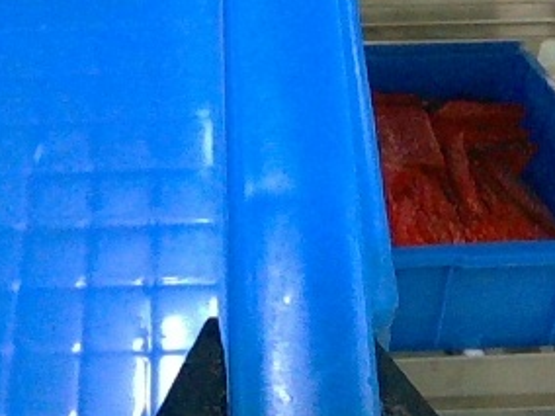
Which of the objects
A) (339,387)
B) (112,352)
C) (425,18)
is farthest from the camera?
(425,18)

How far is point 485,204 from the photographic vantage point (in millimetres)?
1074

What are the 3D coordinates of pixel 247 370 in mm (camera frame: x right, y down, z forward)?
(-3, 17, 82)

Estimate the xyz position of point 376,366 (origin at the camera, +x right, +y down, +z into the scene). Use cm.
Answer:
(1.0, 1.7, 8.5)

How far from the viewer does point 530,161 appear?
115.0 cm

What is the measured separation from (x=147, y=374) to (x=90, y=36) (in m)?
0.130

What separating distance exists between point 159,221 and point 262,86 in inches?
6.56

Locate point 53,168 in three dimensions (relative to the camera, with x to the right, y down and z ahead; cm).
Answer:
(-7.8, -1.4, 26.9)

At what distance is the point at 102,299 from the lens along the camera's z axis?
0.821ft

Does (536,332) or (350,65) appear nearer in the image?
(350,65)

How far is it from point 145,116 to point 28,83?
0.154 feet

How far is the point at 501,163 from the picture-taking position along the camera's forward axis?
1.132 meters

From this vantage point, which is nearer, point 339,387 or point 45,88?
point 339,387

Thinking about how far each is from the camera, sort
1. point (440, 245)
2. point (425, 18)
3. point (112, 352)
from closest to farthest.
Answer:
1. point (112, 352)
2. point (425, 18)
3. point (440, 245)

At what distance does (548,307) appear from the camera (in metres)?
1.008

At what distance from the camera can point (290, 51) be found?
0.102 metres

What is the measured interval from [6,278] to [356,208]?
186 millimetres

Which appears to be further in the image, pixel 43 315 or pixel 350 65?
pixel 43 315

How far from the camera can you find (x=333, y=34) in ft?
0.340

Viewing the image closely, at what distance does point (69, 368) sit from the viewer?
0.240 metres

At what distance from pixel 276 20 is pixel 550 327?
101.4 centimetres

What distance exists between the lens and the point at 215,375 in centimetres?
8.7

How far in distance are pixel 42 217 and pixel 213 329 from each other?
7.15 inches
